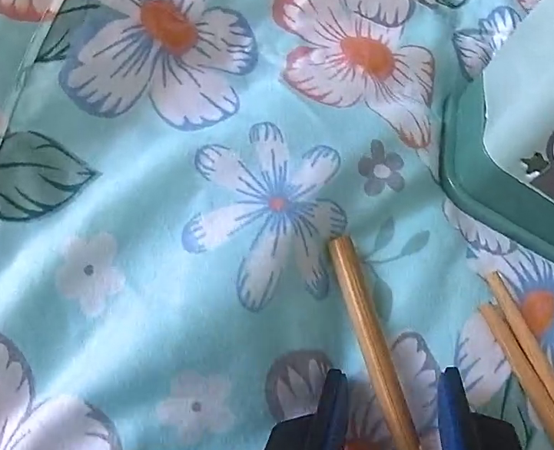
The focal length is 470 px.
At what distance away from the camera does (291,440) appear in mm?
84

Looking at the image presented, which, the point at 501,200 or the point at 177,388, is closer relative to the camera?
the point at 177,388

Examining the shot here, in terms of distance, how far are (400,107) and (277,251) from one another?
0.237ft

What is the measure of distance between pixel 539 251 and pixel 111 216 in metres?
0.139

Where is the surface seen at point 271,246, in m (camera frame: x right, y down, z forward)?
(-0.001, 0.005, 0.115)

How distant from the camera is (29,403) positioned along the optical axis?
0.303ft

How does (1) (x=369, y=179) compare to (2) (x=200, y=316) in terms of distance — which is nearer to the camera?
(2) (x=200, y=316)

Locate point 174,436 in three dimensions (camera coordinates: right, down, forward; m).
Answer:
(-0.025, 0.045, 0.095)

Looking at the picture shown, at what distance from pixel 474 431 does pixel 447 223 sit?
0.237 feet

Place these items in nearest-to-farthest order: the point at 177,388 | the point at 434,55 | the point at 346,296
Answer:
1. the point at 177,388
2. the point at 346,296
3. the point at 434,55

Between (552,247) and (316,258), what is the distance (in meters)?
0.093

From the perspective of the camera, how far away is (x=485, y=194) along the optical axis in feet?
0.481

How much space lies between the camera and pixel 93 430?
0.091m

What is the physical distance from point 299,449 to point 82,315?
0.189 ft

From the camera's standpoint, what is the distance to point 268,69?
0.143 meters

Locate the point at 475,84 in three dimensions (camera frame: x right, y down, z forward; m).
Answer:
(0.073, -0.056, 0.164)

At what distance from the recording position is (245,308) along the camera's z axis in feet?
0.358

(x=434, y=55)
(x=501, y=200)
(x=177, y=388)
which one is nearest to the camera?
(x=177, y=388)

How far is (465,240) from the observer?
140 millimetres

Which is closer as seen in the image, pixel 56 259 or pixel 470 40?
pixel 56 259

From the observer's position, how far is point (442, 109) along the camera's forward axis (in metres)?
0.164

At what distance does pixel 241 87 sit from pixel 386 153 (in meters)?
0.048

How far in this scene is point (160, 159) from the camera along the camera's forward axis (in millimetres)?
121
